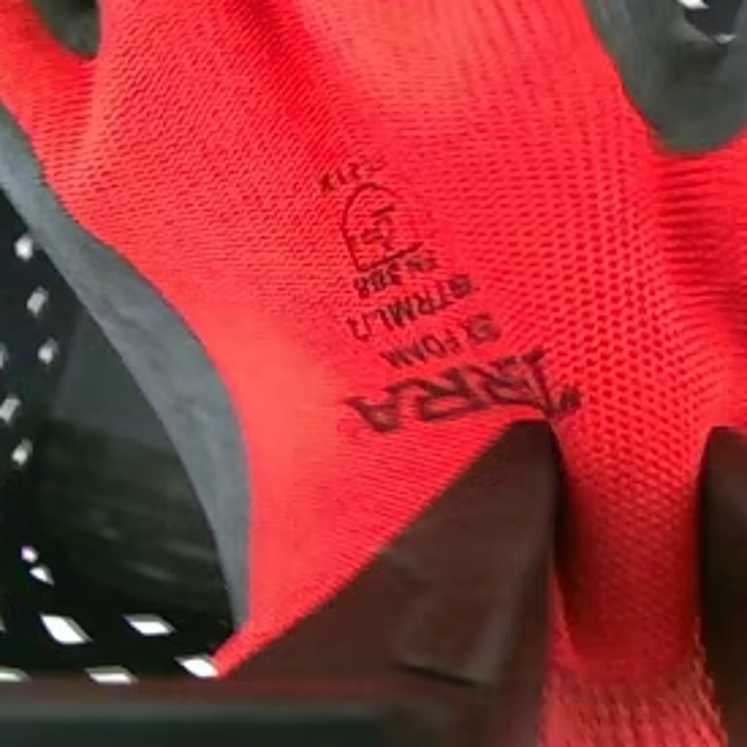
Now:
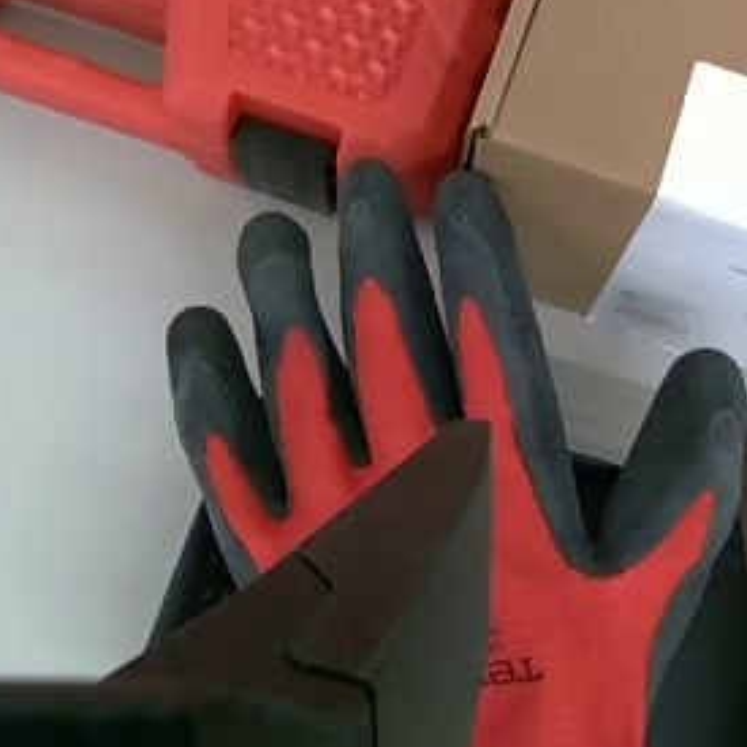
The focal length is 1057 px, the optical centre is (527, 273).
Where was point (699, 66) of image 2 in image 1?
out of view
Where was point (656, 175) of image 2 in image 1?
out of view
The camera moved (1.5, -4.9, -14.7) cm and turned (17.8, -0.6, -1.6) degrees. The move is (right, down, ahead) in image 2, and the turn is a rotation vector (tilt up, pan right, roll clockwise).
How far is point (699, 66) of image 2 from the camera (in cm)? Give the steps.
Same point in image 1: out of view, so can't triangulate
Depth by eye ≈ 27.8 cm
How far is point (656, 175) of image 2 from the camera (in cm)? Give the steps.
Same point in image 1: out of view, so can't triangulate
Depth by eye ≈ 26.8 cm
